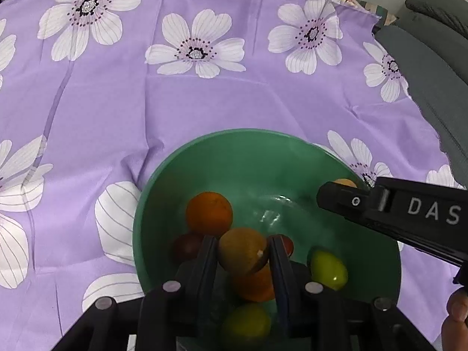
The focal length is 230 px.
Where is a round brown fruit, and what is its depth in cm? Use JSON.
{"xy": [241, 248], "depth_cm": 11.1}
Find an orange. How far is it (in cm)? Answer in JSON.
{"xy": [208, 214], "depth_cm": 18.8}
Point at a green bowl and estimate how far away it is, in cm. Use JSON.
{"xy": [270, 175], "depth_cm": 23.6}
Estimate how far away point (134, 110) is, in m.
0.275
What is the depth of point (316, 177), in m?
0.227
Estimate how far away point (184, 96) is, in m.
0.337
